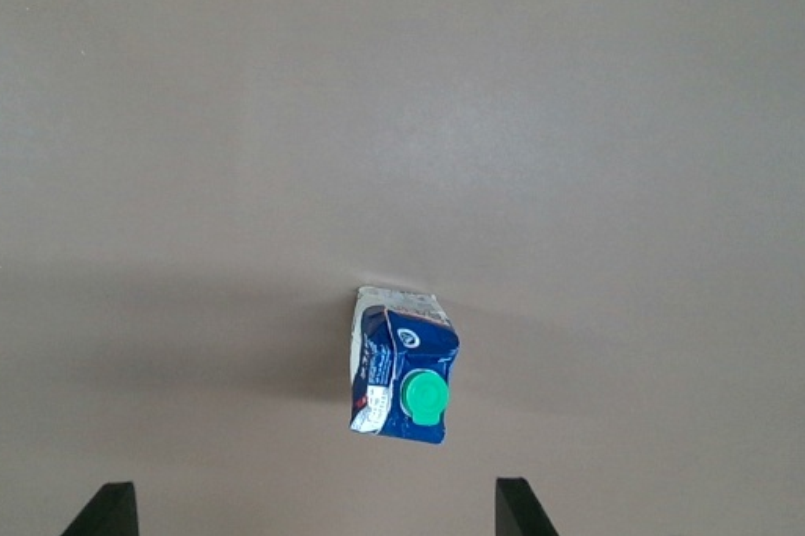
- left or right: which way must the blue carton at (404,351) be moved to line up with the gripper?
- left
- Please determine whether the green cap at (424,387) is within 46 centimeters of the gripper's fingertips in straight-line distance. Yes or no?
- yes
